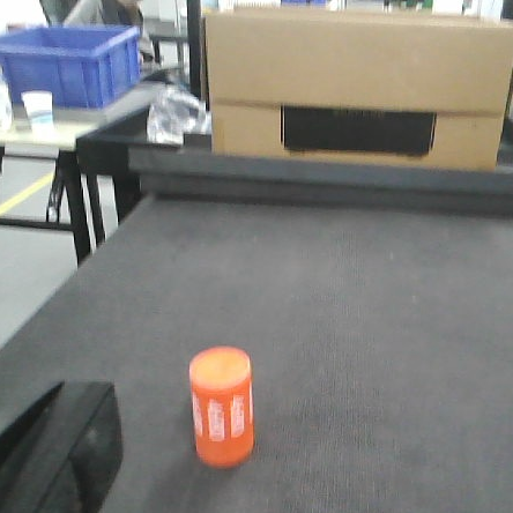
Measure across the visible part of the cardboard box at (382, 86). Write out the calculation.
Actual span ≈ 46.4 cm
Edge pixels: (208, 77), (508, 94)
Span in the image = sqrt((508 - 208)^2 + (94 - 77)^2) = 300 px
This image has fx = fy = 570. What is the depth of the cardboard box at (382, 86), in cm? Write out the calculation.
Depth = focal length * actual span / span in the image = 570 * 46.4 / 300 = 88.2 cm
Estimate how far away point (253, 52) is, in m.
0.871
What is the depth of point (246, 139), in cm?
93.3
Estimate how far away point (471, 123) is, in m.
0.917
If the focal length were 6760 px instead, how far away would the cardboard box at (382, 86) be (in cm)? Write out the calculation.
Depth = focal length * actual span / span in the image = 6760 * 46.4 / 300 = 1045.5 cm
